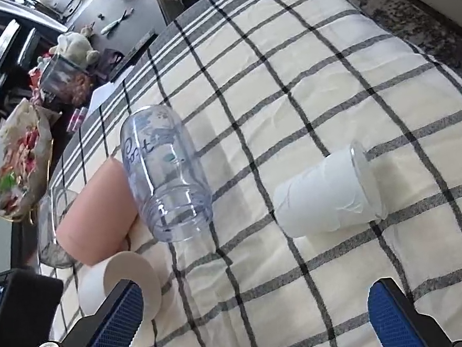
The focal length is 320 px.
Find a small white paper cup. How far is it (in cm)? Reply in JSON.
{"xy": [336, 193], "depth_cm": 18.4}
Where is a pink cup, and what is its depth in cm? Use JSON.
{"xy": [91, 232], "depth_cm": 30.0}
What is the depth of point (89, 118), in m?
0.498
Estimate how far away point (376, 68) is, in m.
0.243
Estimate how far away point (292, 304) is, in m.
0.225
